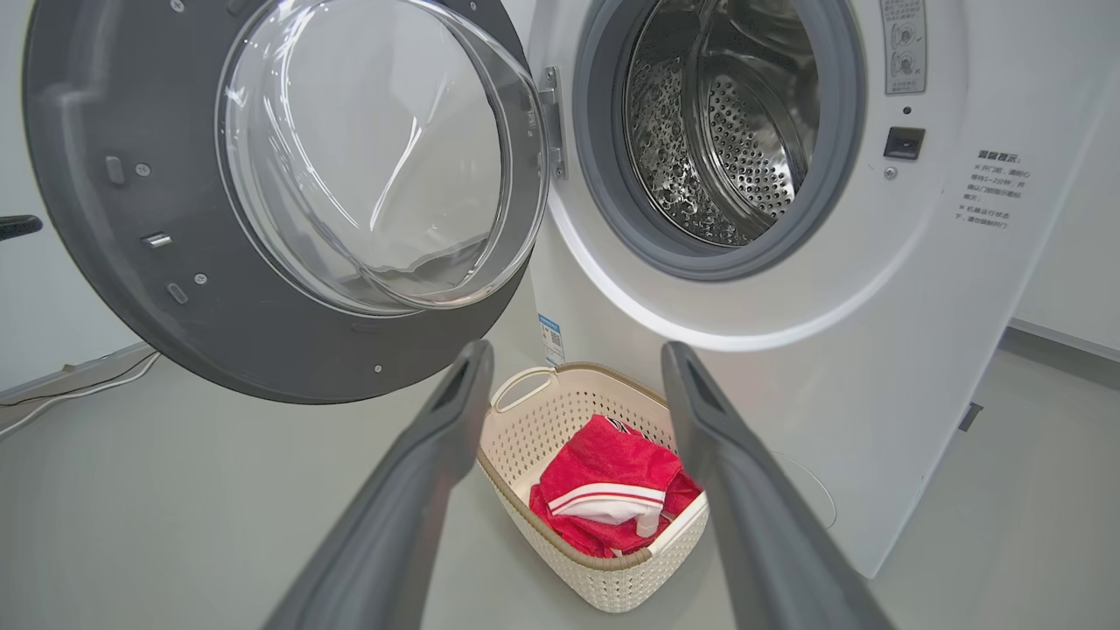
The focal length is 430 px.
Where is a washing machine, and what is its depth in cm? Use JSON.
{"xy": [635, 151], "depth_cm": 49.1}
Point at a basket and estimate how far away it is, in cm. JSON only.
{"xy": [530, 425], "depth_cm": 58.3}
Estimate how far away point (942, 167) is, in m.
0.273
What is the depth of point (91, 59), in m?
0.212
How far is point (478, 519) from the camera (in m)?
0.577
